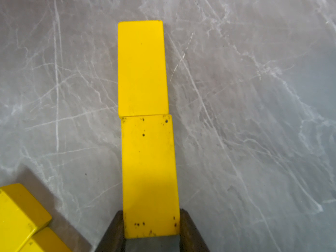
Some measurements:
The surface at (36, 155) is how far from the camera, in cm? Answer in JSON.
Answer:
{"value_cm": 9.9}
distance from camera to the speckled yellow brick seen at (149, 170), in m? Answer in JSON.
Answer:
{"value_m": 0.091}
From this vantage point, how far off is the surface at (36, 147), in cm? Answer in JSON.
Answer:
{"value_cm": 10.0}
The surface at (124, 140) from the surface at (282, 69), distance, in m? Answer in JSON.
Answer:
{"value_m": 0.126}
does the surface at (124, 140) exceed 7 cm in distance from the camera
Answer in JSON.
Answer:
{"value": true}
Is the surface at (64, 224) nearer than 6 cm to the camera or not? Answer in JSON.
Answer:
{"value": false}
